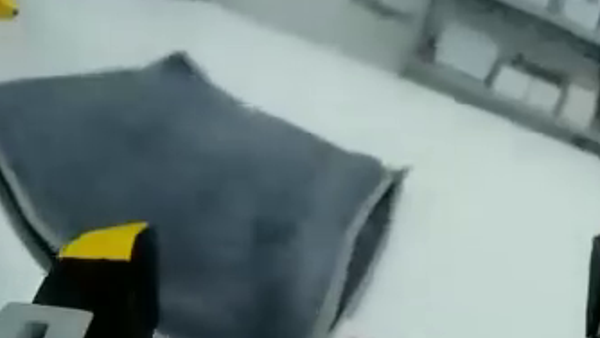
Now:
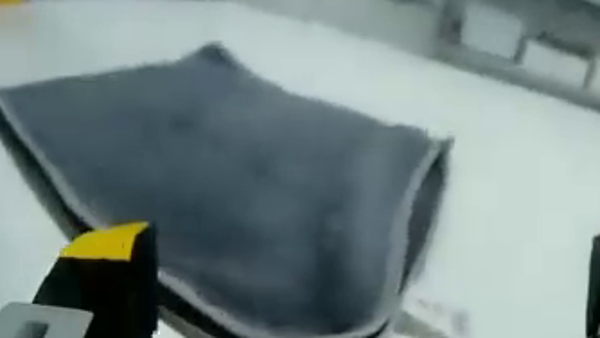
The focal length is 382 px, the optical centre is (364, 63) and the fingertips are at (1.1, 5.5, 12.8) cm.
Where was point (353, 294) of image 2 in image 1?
[294, 324]
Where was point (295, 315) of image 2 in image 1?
out of view
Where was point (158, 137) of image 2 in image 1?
[117, 148]
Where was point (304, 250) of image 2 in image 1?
[249, 277]
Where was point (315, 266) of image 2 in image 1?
[258, 295]
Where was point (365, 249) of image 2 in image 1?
[310, 278]
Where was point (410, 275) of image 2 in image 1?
[344, 311]
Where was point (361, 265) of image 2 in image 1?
[304, 295]
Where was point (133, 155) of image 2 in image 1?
[91, 166]
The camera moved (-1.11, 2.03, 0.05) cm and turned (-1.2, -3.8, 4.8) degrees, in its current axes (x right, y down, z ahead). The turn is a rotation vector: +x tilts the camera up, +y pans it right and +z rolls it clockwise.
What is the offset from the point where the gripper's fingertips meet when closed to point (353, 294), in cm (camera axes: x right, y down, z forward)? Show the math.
Same point in image 1: (294, 324)
Lens distortion: too large to triangulate
Estimated depth: about 16.1 cm
Right of the camera: about -0.5 cm
Down from the camera: about 11.2 cm
Offset = (right, down, depth) - fingertips = (-0.5, 11.2, 16.1) - (1.1, 5.5, 12.8) = (-1.6, 5.7, 3.3) cm
Is that point where the fingertips would close? no
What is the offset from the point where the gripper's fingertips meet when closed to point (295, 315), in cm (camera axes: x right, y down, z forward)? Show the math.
Same point in image 1: out of view, so can't triangulate
Estimated depth: about 14.1 cm
Right of the camera: about -3.1 cm
Down from the camera: about 11.2 cm
Offset = (right, down, depth) - fingertips = (-3.1, 11.2, 14.1) - (1.1, 5.5, 12.8) = (-4.2, 5.7, 1.3) cm
Is that point where the fingertips would close? no
